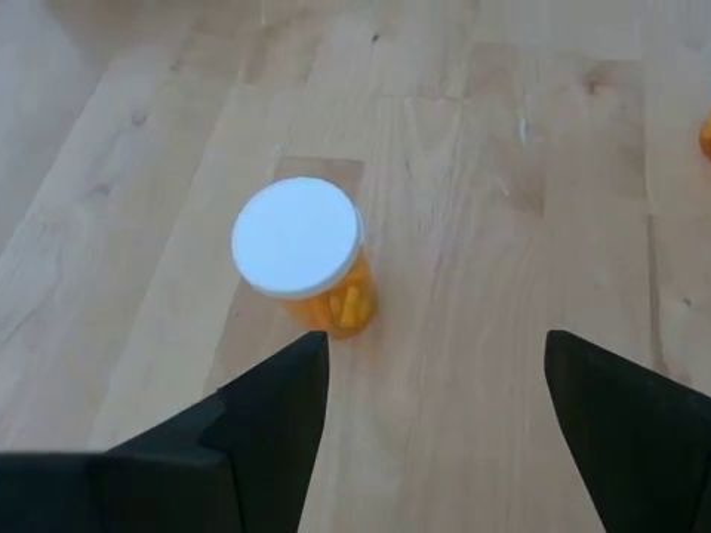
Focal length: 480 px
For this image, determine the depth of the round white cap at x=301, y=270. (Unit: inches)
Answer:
6.3 inches
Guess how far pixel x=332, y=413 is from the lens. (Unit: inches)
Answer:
7.9 inches
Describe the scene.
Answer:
A small see-through pill bottle with a lid stands on a light wooden surface. Two dark gripper fingers reach in from the bottom corners. Part of another object is just visible at the right edge.
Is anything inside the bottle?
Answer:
Yes, there are pills or capsules in it.
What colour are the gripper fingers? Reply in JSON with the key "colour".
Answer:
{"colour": "black"}
